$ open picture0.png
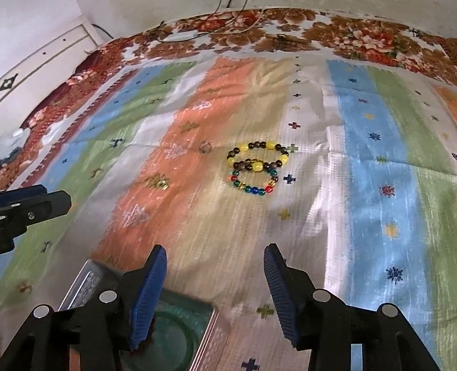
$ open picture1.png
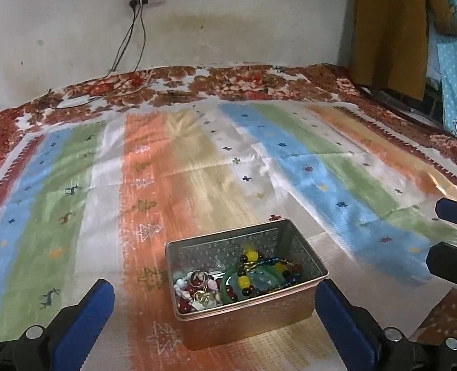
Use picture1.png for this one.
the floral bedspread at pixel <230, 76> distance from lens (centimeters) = 105.9
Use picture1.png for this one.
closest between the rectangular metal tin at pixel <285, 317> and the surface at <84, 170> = rectangular metal tin at pixel <285, 317>
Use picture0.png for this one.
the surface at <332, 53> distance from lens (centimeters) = 58.4
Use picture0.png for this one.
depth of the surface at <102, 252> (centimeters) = 27.3
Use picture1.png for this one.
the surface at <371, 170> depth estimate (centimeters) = 54.3
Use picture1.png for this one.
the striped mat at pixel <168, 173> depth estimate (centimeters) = 47.6
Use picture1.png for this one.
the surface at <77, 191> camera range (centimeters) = 41.2
